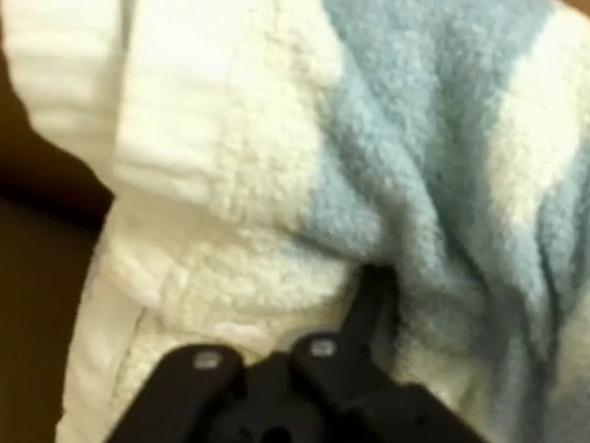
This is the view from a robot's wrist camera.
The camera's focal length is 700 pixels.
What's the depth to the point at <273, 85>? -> I'd estimate 14.6 centimetres.
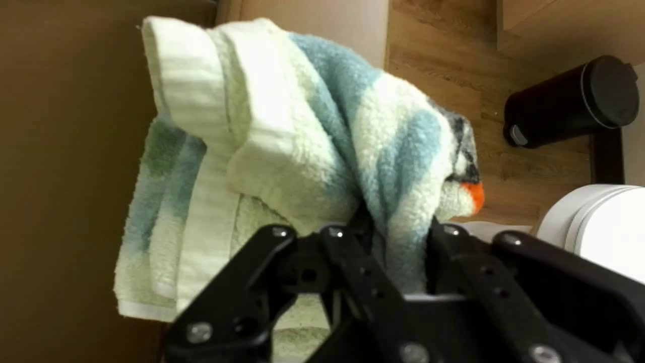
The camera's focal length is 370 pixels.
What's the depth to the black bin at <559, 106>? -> I'd estimate 107.9 centimetres.
